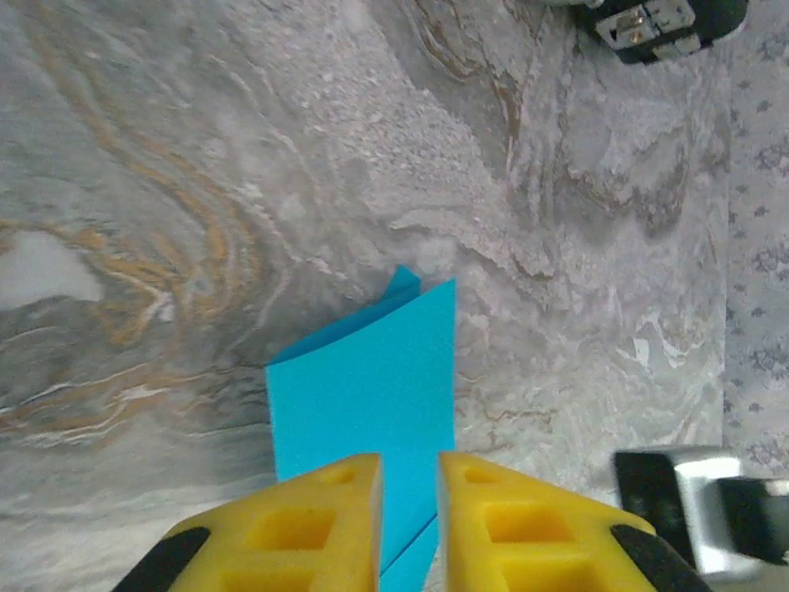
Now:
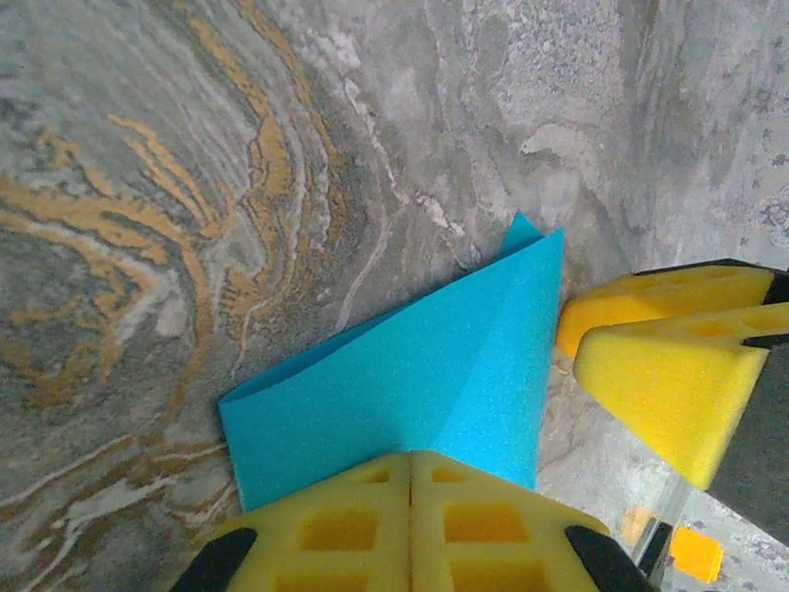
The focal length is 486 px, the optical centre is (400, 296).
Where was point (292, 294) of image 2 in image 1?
[229, 306]
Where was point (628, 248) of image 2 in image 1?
[532, 290]
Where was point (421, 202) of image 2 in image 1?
[309, 261]
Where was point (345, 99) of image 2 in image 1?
[254, 213]
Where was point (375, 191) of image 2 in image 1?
[277, 256]
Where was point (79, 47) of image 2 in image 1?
[133, 208]
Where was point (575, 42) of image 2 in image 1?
[431, 159]
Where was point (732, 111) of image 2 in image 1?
[662, 177]
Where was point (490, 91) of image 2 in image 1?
[357, 197]
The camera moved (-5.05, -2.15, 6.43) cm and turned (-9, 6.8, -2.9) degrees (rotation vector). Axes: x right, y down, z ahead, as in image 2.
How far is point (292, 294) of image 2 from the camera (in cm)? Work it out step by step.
Match in image 1: (229, 306)
Lens distortion: small
With the camera's turn undone = (229, 306) rotated by (9, -6.8, 2.9) degrees = (160, 217)
Parallax in x = 160 - 292 = -132 px
Pixels from centre = 160 - 400 = -240 px
Depth = (focal length · move right - pixels from centre · move ahead) / parallax = (486 · (-5.05) - (-240) · 6.43) / (-132) = (-2454.3 - (-1543.2)) / (-132) = -911.1 / (-132) = 6.9 cm
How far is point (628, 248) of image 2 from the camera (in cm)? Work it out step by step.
Match in image 1: (532, 290)
Lens distortion: small
With the camera's turn undone = (532, 290) rotated by (9, -6.8, 2.9) degrees = (475, 219)
Parallax in x = 475 - 628 = -153 px
Pixels from centre = 475 - 400 = 75 px
Depth = (focal length · move right - pixels from centre · move ahead) / parallax = (486 · (-5.05) - 75 · 6.43) / (-153) = (-2454.3 - 482.25) / (-153) = -2936.55 / (-153) = 19.2 cm
